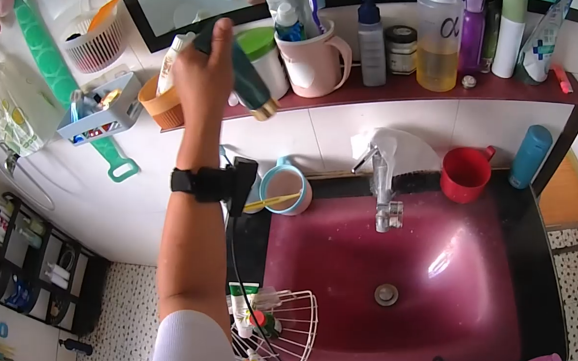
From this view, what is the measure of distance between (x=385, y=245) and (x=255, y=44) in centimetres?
51.6

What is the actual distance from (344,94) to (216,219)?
0.854 ft

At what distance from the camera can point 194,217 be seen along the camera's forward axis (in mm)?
303

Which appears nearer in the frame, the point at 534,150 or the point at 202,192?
the point at 202,192

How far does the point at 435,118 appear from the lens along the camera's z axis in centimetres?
55.3

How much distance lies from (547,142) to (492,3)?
329mm

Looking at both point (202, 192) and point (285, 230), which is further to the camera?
point (285, 230)

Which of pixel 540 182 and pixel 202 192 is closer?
pixel 202 192

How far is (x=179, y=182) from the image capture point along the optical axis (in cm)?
30.4

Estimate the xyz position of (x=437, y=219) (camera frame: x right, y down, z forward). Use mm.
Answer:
(335, 87, 613)

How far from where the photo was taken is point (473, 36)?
34.0cm

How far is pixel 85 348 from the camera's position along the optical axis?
134.7cm

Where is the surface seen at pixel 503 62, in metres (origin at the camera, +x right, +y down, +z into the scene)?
(0.334, -0.199, 0.359)

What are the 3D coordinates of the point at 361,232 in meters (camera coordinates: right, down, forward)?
(0.168, 0.121, 0.672)

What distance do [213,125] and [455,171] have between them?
56.3 cm

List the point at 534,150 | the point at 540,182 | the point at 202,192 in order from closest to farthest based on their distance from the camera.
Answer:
the point at 202,192 → the point at 534,150 → the point at 540,182

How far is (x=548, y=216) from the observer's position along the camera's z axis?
3.686 ft

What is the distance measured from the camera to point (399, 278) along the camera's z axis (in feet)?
2.146

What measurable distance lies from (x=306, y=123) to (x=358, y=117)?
4.18 inches

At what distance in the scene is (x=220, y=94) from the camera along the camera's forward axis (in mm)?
300

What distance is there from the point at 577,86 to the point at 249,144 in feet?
2.316

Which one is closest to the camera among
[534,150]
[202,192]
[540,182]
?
[202,192]

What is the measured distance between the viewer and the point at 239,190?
360mm
